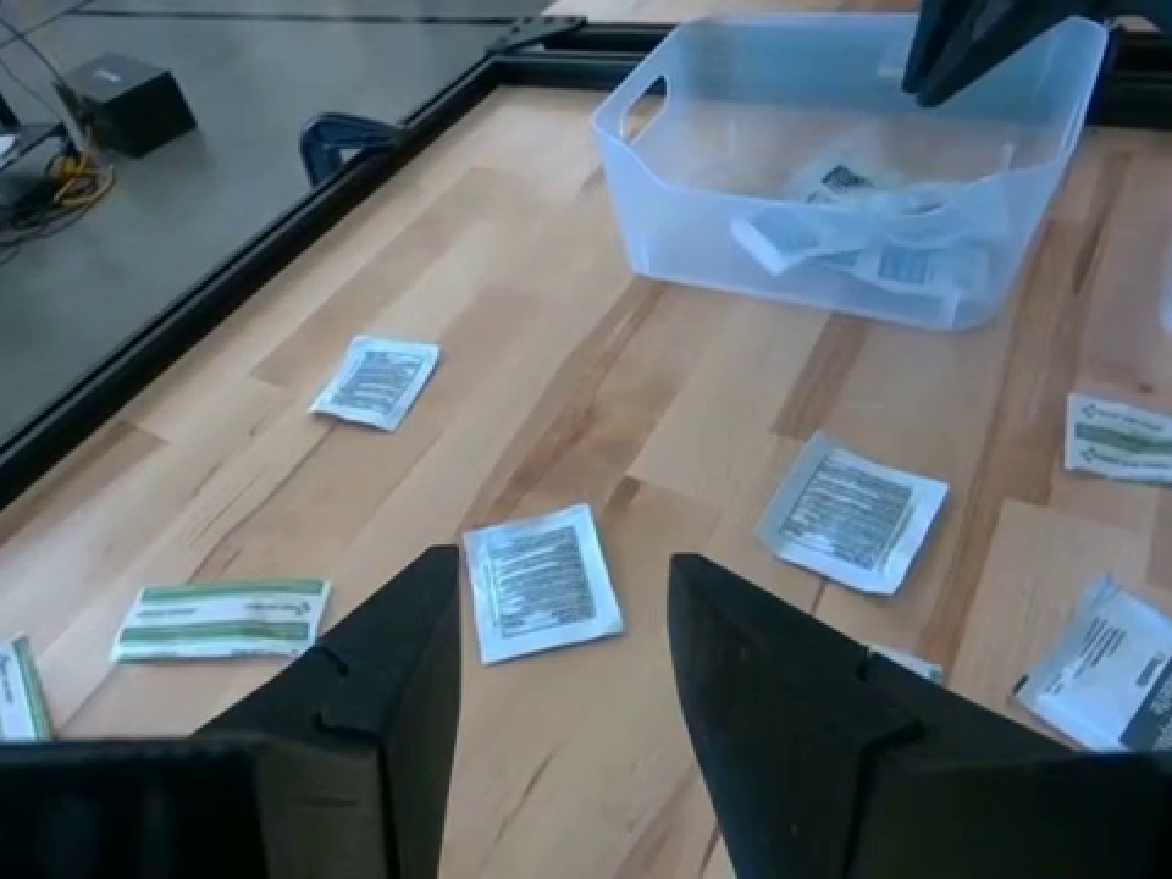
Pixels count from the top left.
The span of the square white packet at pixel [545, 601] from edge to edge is 4.9 cm.
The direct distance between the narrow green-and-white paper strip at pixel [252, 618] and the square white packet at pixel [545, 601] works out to 11.7 cm.
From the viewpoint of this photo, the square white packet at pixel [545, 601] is 29.0 cm away.
